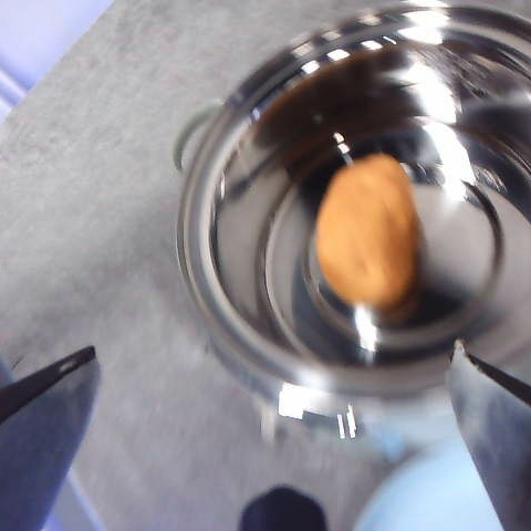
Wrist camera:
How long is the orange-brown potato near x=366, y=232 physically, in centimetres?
9.2

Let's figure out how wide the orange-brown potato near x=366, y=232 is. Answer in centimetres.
5.9

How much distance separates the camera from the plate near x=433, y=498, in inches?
12.0

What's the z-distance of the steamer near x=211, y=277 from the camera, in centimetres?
29.3

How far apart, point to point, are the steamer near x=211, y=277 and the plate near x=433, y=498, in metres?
0.190

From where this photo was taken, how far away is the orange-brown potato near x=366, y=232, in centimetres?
28.4

